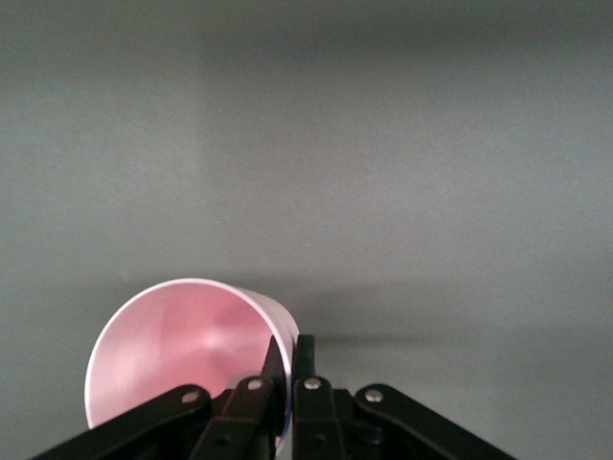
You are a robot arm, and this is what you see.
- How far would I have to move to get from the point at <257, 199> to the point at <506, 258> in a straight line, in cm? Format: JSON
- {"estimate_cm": 18.0}
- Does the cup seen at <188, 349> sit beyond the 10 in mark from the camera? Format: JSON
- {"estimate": false}
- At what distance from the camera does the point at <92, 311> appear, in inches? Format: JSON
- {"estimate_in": 10.8}
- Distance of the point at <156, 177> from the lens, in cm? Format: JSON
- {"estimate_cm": 26.7}
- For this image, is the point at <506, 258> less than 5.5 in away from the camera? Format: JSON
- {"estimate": false}
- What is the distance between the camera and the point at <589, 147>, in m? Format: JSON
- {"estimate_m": 0.252}
